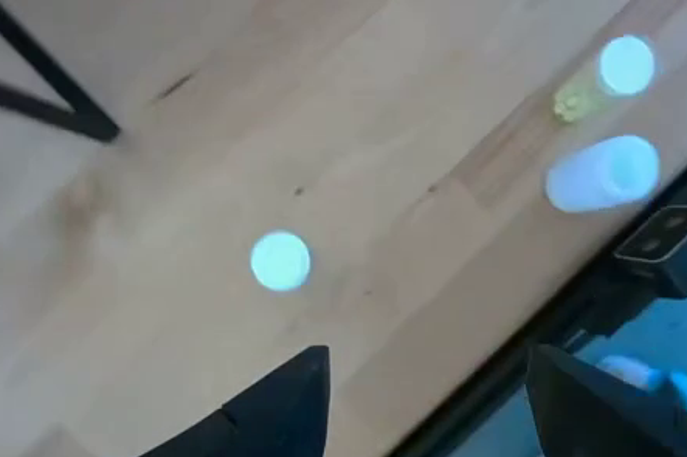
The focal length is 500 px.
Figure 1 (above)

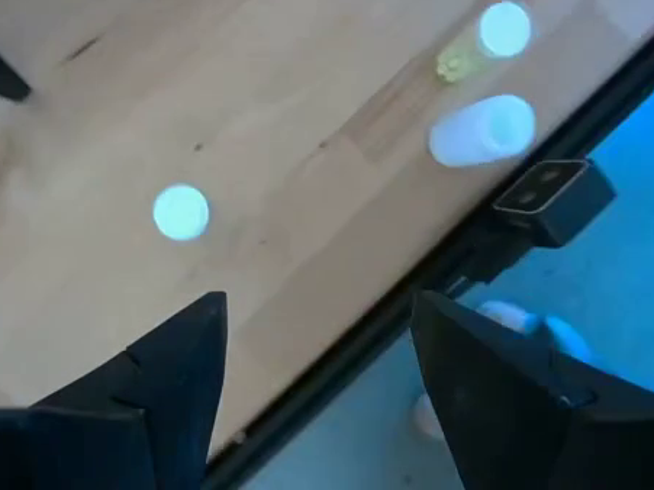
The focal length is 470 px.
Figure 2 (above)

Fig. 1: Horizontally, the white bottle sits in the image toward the right.
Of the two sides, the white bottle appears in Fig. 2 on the right.
